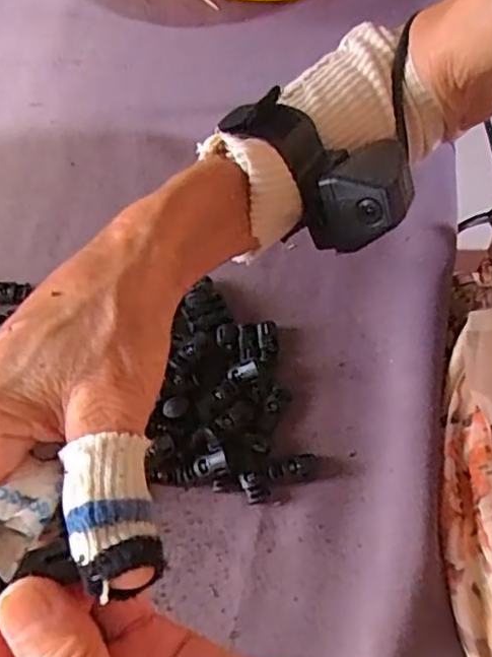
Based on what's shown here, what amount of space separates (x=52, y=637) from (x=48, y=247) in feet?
0.961

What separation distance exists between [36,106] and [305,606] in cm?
39.2

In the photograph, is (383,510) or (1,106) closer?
(383,510)

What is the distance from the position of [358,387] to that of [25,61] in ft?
1.214

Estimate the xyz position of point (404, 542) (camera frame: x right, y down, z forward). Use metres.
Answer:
(0.081, 0.108, 0.341)

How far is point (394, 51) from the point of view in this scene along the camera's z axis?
323 millimetres

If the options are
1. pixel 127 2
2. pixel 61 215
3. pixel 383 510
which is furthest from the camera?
pixel 127 2

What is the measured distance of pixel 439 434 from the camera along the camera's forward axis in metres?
0.356

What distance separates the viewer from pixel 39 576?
0.607ft

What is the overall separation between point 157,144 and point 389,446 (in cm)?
26.6

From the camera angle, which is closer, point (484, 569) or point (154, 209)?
point (154, 209)

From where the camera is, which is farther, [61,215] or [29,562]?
[61,215]

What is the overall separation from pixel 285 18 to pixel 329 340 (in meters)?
0.295

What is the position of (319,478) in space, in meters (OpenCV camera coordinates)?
(0.041, 0.082, 0.368)

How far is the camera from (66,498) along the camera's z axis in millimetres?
193

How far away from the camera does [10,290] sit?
0.403 meters

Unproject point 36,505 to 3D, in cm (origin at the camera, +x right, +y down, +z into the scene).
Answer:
(-6.2, 5.2, 19.7)

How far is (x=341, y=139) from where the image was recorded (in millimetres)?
297

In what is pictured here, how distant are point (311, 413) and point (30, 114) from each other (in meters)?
0.311

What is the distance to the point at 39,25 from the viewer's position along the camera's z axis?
51.4 centimetres

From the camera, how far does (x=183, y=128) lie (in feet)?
1.550

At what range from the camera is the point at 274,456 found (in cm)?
36.8

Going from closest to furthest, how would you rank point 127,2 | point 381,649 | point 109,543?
point 109,543 → point 381,649 → point 127,2
